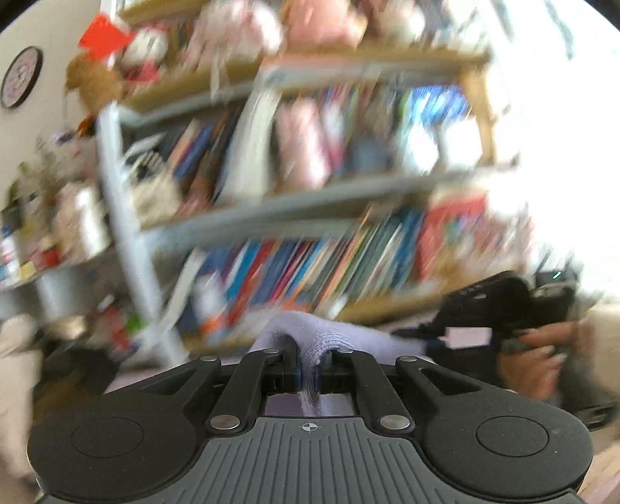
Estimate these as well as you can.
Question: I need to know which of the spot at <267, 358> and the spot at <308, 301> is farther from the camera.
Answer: The spot at <308, 301>.

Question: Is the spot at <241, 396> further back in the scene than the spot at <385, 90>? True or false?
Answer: False.

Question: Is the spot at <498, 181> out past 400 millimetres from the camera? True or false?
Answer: True.

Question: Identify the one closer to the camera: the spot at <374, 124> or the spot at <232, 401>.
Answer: The spot at <232, 401>.

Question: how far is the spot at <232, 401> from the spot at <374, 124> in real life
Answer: Roughly 623 millimetres.

